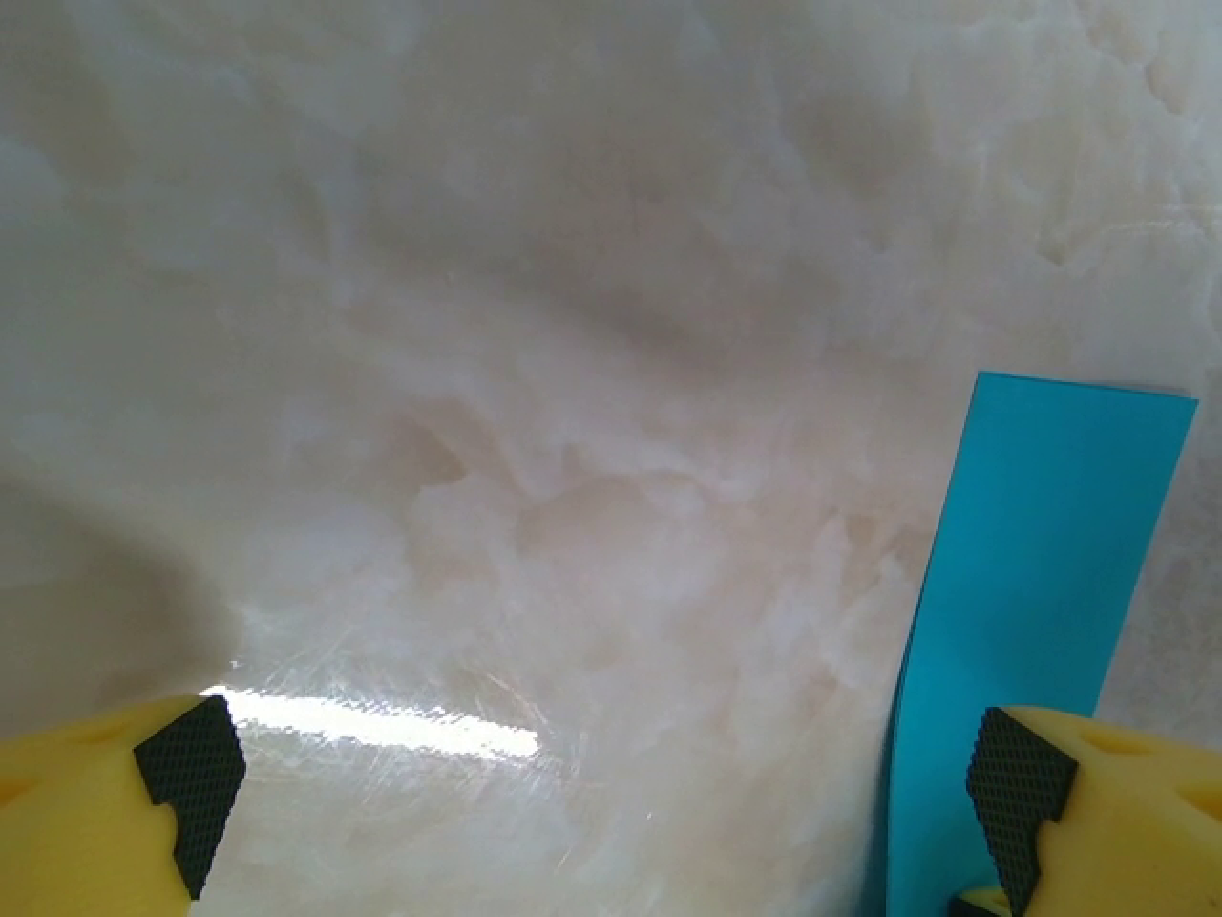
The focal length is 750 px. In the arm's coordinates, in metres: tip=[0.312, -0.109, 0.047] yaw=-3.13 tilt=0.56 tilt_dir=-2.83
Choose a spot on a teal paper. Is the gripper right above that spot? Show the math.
Teal paper: at (1062, 467)
Where the gripper would land: (495, 622)
Error right in the picture ~ 0.155 m
Error up in the picture ~ 0.003 m
Picture right, in the arm's axes = (cos(yaw), sin(yaw)) = (cos(-3.13), sin(-3.13)) = (-1.000, -0.012)
Picture up, in the arm's axes = (-sin(yaw), cos(yaw)) = (0.012, -1.000)
Move = error right * picture right + error up * picture up = 0.155 * (-1.000, -0.012) + 0.003 * (0.012, -1.000) = (-0.155, -0.005) m
Goal = tip + move = (0.312, -0.109) + (-0.155, -0.005) = (0.157, -0.114) m
Distance to move = sqrt((-0.155)**2 + (-0.005)**2) = 0.155 m
Lined up (within 0.02 m)? 0.155 >= 0.02, so no
